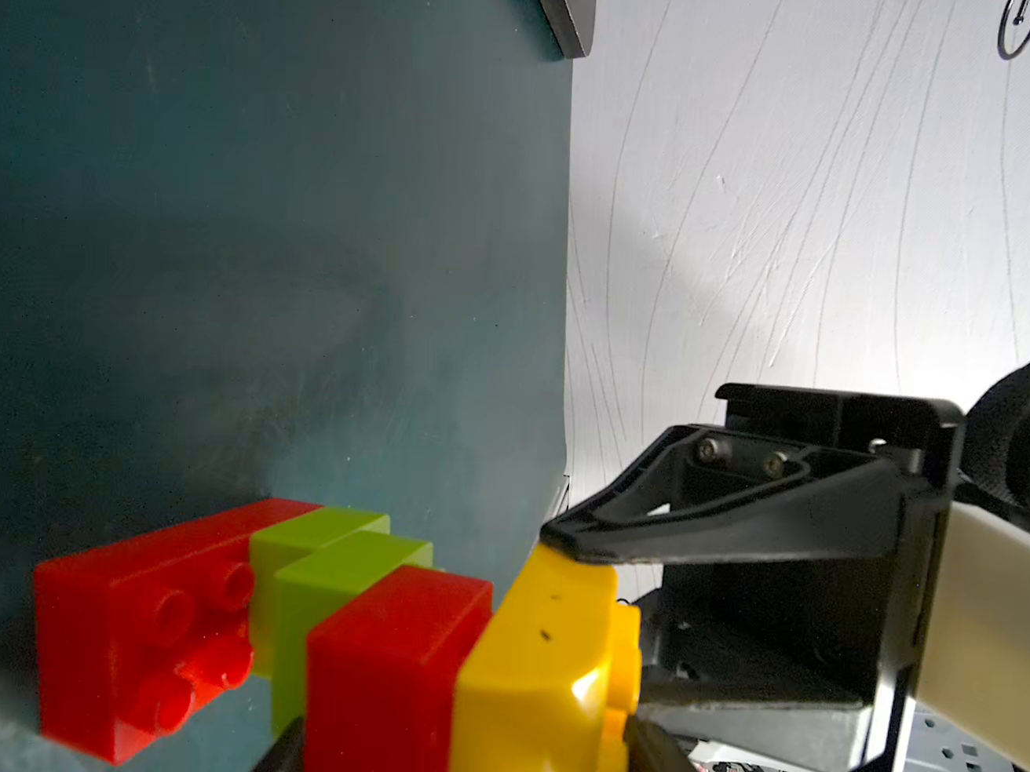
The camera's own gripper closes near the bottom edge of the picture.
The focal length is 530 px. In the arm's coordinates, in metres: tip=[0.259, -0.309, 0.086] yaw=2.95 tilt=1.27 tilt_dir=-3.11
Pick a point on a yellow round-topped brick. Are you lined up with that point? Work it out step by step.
Yellow round-topped brick: at (534, 726)
Spot straight below the gripper: (256, 690)
Offset right in the image ≈ -0.017 m (measured parallel to the ground, though from here the point appears right of the landing spot)
Offset up in the image ≈ 0.021 m (measured parallel to the ground, though from here the point appears below the landing spot)
Image right, in the arm's axes = (cos(yaw), sin(yaw)) = (cos(2.95), sin(2.95)) = (-0.982, 0.190)
Image up, in the arm's axes = (-sin(yaw), cos(yaw)) = (-0.190, -0.982)
Move = offset right × image right + offset up × image up = -0.017 × (-0.982, 0.190) + 0.021 × (-0.190, -0.982) = (0.013, -0.024) m
Target = tip + move = (0.259, -0.309) + (0.013, -0.024) = (0.272, -0.333) m
Length of the move = √(0.013² + (-0.024)²) = 0.027 m
Lined up (within 0.02 m)? 0.027 ≥ 0.02, so no
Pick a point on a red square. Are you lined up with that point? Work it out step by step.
Red square: at (385, 696)
Spot straight below the gripper: (256, 690)
Offset right in the image ≈ -0.022 m (measured parallel to the ground, though from here the point appears right of the landing spot)
Offset up in the image ≈ 0.024 m
Image right, in the arm's axes = (cos(yaw), sin(yaw)) = (cos(2.95), sin(2.95)) = (-0.982, 0.190)
Image up, in the arm's axes = (-sin(yaw), cos(yaw)) = (-0.190, -0.982)
Move = offset right × image right + offset up × image up = -0.022 × (-0.982, 0.190) + 0.024 × (-0.190, -0.982) = (0.017, -0.028) m
Target = tip + move = (0.259, -0.309) + (0.017, -0.028) = (0.276, -0.337) m
Length of the move = √(0.017² + (-0.028)²) = 0.033 m
Lined up (within 0.02 m)? 0.033 ≥ 0.02, so no
